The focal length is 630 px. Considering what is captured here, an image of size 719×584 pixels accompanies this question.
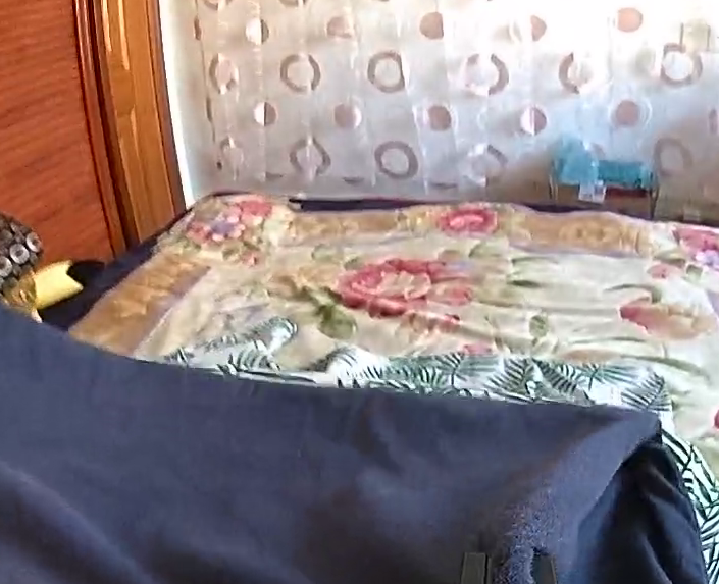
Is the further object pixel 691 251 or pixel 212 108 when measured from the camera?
pixel 212 108

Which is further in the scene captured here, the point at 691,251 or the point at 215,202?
the point at 215,202

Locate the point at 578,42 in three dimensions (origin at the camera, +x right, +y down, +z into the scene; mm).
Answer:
(615, -788, 1745)

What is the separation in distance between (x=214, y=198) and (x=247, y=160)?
752mm

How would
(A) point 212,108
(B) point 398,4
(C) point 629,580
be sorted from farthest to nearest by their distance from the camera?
(A) point 212,108 > (B) point 398,4 > (C) point 629,580

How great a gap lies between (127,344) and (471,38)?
1403 millimetres

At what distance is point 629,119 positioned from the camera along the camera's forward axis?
1.772 m

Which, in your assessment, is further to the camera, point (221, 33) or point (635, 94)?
point (221, 33)

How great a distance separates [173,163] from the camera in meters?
2.364

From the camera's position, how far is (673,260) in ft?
3.664

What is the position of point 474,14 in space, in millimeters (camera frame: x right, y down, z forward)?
(308, -874, 1816)

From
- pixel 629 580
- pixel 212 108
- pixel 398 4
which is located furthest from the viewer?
pixel 212 108

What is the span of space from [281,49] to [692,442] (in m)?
1.874

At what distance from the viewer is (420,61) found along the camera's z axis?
76.22 inches

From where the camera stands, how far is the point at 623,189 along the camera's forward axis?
5.566ft

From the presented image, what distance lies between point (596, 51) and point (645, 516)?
5.936ft

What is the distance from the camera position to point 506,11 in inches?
70.02

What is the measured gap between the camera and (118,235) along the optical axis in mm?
1465

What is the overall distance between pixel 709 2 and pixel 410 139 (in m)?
1.039

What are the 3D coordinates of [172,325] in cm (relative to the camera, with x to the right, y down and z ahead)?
(-32.1, 4.7, 105.4)

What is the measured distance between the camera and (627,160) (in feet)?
5.941

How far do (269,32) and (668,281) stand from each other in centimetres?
160.5

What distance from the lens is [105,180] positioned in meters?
1.396
